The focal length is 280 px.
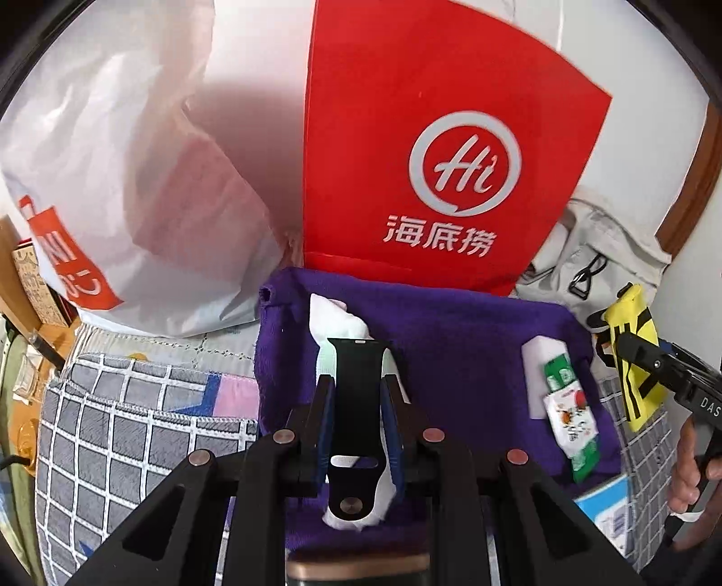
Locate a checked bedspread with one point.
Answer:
(113, 428)

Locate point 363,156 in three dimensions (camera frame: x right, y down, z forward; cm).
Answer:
(0.4, -10.4, 16.3)

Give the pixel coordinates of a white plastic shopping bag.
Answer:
(113, 180)

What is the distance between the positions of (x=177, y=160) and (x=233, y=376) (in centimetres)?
16.8

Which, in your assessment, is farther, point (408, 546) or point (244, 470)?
point (408, 546)

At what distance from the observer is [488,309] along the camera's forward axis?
26.2cm

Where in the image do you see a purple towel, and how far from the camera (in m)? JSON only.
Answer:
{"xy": [474, 352], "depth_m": 0.255}

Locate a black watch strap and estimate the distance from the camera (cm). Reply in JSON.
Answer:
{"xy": [357, 406], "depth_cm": 12.2}

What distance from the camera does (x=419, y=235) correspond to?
214 millimetres

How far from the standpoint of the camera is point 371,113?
138 millimetres

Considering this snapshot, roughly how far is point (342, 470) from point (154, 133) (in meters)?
0.178

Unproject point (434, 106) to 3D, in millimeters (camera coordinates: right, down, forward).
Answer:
(48, -128, 131)

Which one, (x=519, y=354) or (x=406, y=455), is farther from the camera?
(x=519, y=354)

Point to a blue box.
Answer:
(609, 510)

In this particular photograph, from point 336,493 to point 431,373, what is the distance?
153 millimetres

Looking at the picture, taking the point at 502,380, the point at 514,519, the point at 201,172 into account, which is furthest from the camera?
the point at 502,380

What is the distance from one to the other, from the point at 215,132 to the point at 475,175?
0.251 metres

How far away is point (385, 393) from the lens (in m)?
0.113

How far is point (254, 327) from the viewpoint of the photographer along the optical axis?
0.242 meters

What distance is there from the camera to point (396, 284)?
250 millimetres

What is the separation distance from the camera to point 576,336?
24.8 cm

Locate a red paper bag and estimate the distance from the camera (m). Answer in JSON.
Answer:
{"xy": [429, 158], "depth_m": 0.161}

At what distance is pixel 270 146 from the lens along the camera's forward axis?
0.780 feet
